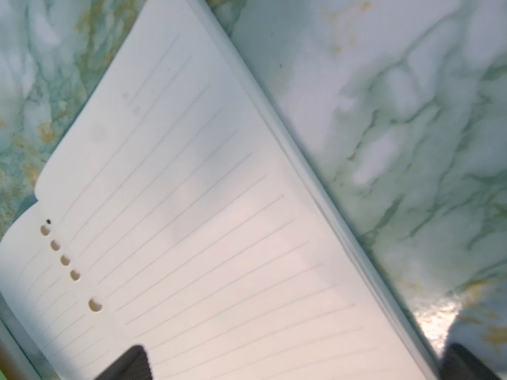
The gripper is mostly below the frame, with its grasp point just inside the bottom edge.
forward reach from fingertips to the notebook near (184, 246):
0.043 m
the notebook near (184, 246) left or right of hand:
left
